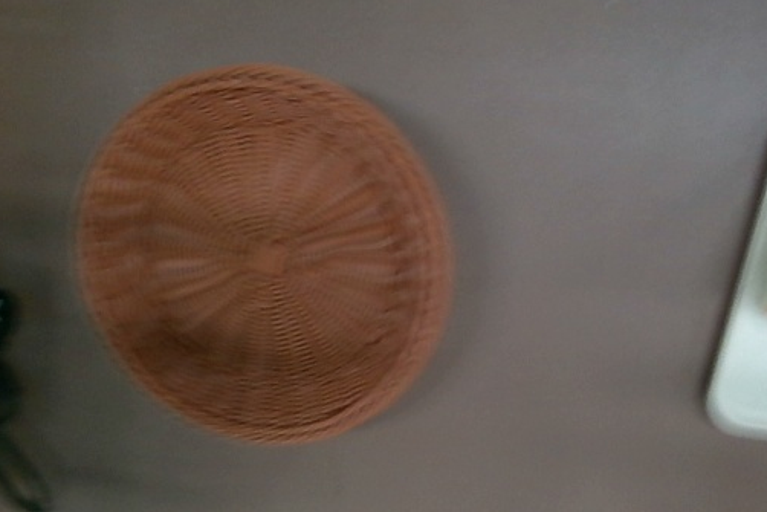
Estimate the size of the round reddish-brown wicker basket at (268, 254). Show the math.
Physical span ≈ 28.8 cm
Edge pixels: (169, 86), (360, 420)
Span in the image = √((360 - 169)² + (420 - 86)²) = 385 px
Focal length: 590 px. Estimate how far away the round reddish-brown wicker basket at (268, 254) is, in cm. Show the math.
Distance = focal length · physical span / span in the image = 590 · 28.8 / 385 = 44.1 cm
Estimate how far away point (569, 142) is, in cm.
45.3
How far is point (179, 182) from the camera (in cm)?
48.3
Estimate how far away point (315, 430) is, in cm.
47.7
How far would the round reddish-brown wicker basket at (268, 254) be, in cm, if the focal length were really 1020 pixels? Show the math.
Distance = focal length · physical span / span in the image = 1020 · 28.8 / 385 = 76.3 cm
